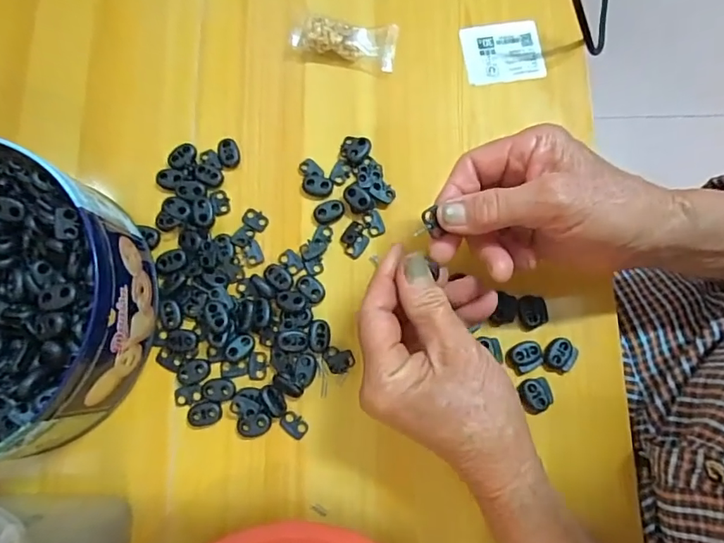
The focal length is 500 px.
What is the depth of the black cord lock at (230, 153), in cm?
36.0
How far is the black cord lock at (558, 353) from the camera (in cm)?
32.7
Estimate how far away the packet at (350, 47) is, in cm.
37.7
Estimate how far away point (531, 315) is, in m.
0.33
